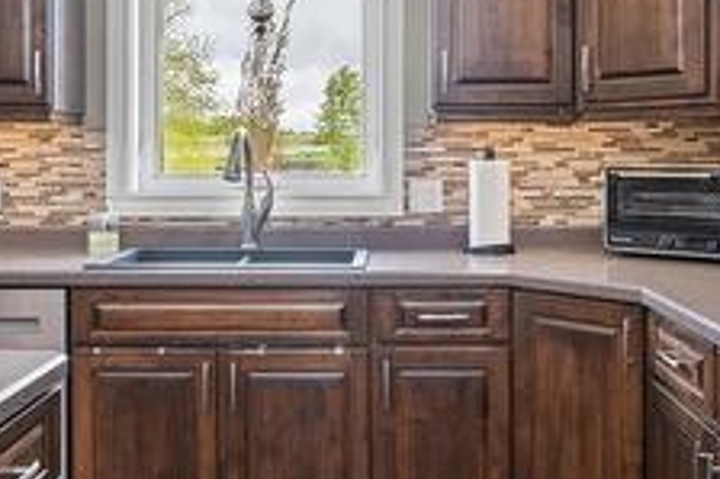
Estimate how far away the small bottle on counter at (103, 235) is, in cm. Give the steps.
Endpoints: (105, 201), (105, 261)
True size ≈ 20.1 cm
Size in the image = 261 − 201 = 60 px
Focal length ≈ 980 px
Depth = focal length × true size ÷ size in the image = 980 × 20.1 ÷ 60 = 328.3 cm
